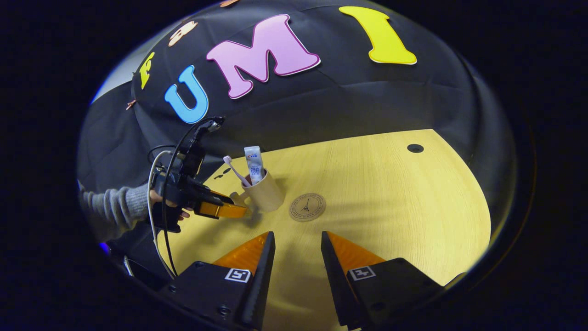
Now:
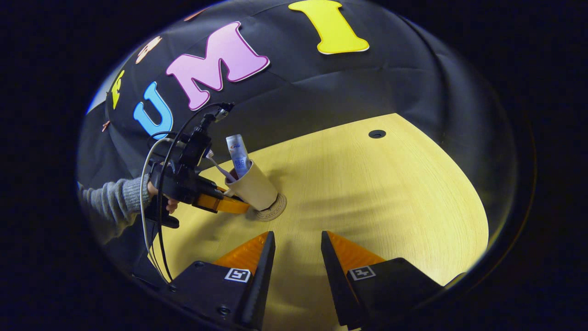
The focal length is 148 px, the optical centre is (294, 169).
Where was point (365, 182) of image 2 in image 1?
[402, 194]
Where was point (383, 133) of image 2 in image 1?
[420, 148]
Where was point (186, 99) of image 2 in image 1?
[226, 87]
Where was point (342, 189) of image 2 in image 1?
[380, 198]
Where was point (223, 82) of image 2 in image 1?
[269, 75]
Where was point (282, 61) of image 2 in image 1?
[333, 62]
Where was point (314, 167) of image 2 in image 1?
[354, 172]
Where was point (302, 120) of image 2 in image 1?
[343, 123]
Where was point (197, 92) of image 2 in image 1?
[240, 81]
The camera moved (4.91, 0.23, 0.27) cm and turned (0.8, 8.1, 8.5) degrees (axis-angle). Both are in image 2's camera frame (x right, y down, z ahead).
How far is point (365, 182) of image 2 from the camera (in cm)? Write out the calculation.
Same point in image 1: (402, 194)
Lens distortion: too large to triangulate
Depth ≈ 25.5 cm
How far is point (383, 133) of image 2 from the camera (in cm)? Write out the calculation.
Same point in image 1: (420, 148)
Lens distortion: too large to triangulate
Depth ≈ 34.8 cm
